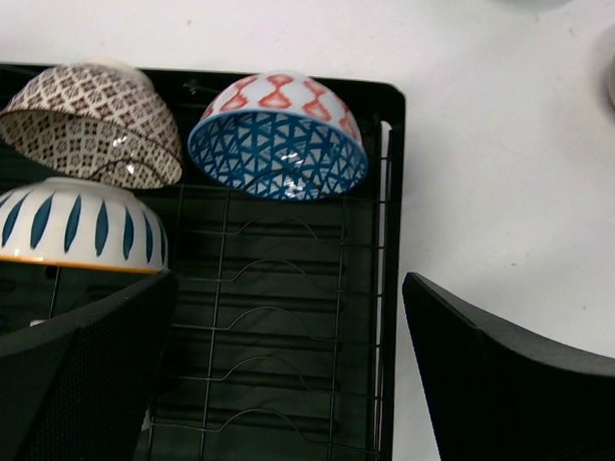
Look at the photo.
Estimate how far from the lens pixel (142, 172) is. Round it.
about 32 cm

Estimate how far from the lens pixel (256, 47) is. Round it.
about 39 cm

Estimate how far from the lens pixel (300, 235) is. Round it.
about 33 cm

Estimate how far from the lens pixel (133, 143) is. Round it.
about 32 cm

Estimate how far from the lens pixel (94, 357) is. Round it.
about 9 cm

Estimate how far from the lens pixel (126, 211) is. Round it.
about 24 cm

